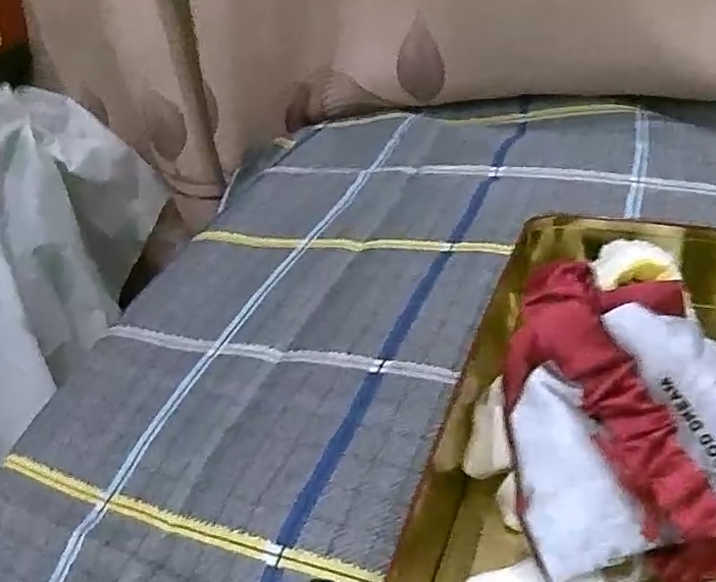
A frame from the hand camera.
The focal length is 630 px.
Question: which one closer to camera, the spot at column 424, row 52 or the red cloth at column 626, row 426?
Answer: The red cloth at column 626, row 426

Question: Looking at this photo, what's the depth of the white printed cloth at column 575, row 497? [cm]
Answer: 16.7 cm

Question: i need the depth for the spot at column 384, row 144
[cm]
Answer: 54.4 cm

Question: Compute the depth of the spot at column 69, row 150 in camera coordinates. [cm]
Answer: 77.7 cm

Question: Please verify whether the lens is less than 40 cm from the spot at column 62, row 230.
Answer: No

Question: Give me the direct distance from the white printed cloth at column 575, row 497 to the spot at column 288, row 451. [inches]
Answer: 5.7 in

